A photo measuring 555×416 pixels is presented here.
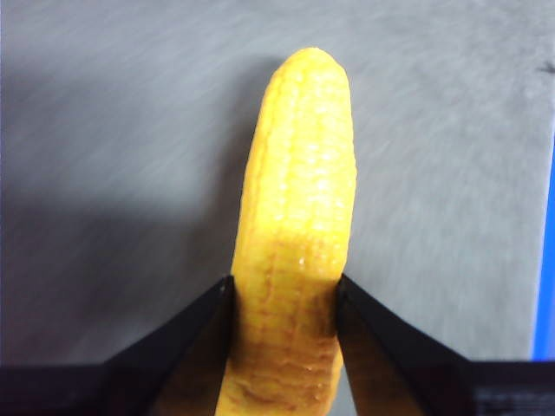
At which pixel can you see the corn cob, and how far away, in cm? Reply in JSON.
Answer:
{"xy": [298, 217], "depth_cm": 11.8}

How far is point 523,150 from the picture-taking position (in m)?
0.18

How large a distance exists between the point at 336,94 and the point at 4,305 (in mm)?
155

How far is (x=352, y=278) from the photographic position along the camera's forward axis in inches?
6.76

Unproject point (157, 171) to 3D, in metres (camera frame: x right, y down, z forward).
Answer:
(-0.053, -0.016, 0.165)

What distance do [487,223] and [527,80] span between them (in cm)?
6.7

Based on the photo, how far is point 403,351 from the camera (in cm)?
8.3

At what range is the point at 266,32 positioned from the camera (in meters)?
0.17

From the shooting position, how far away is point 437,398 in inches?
2.53

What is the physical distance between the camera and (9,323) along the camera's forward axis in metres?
0.16

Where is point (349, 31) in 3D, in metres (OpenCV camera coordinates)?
(0.028, -0.076, 0.170)

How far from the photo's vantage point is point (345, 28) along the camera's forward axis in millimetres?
170

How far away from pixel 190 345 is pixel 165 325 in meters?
0.01

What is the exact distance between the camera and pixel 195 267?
0.546 ft

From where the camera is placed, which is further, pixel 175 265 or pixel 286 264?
pixel 175 265

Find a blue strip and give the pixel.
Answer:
[546,261]

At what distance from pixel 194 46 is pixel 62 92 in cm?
5.7

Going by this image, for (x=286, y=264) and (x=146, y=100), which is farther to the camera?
(x=146, y=100)

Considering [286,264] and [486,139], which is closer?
[286,264]
